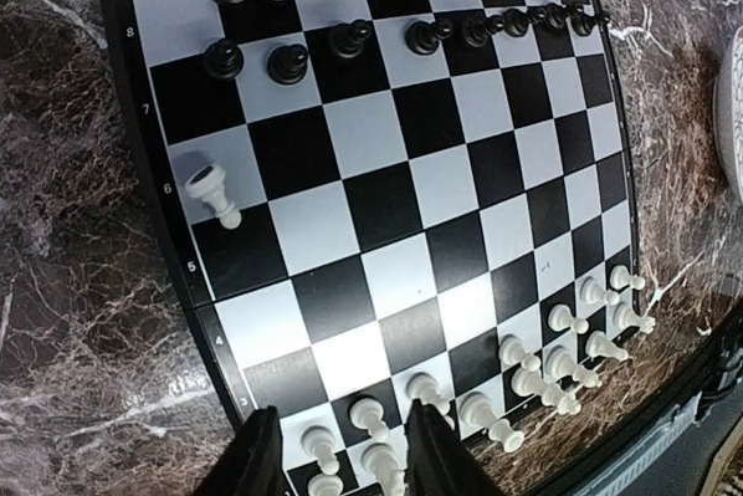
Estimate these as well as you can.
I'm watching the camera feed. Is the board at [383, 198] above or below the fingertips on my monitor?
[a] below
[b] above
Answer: b
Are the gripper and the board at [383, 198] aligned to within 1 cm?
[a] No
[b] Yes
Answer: a
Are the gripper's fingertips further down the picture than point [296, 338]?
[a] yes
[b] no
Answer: a
